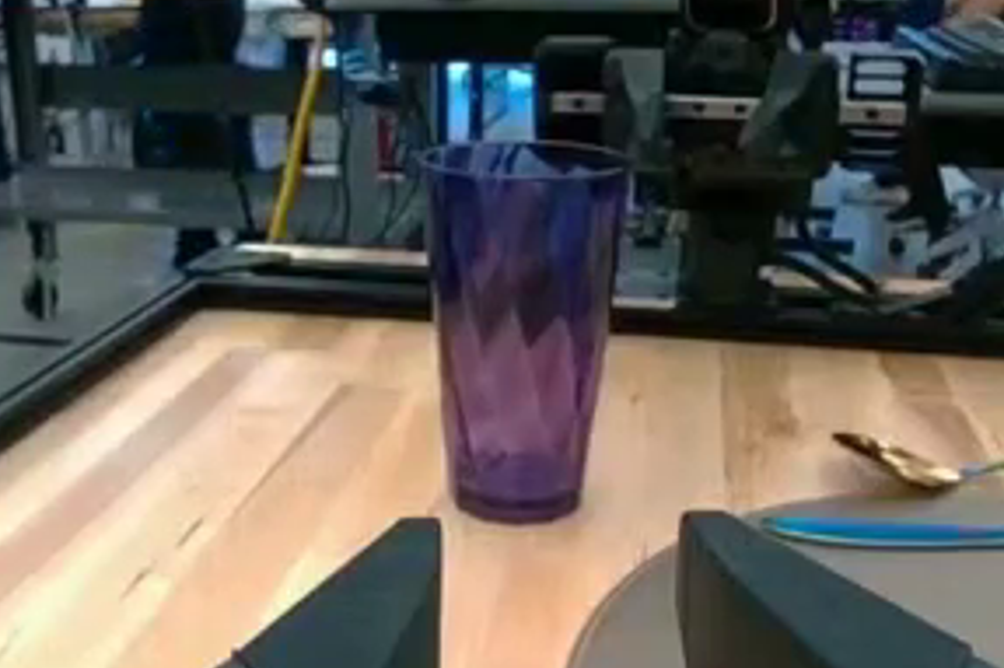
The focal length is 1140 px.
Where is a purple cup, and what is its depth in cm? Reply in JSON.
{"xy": [529, 194], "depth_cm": 44.8}
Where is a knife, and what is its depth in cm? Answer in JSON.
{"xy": [893, 536], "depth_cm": 49.7}
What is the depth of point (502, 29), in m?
1.051
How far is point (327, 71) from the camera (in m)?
1.207
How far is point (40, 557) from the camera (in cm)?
48.3
